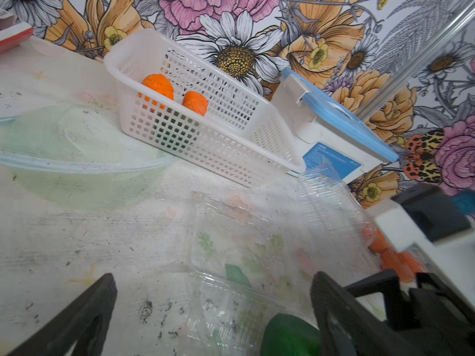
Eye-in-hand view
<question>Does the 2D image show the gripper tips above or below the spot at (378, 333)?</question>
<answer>above</answer>
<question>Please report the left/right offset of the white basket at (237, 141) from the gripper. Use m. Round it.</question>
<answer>0.03 meters right</answer>
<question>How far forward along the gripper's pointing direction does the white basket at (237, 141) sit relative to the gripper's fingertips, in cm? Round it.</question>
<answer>22 centimeters</answer>
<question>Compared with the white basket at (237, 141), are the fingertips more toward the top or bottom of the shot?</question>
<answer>bottom</answer>
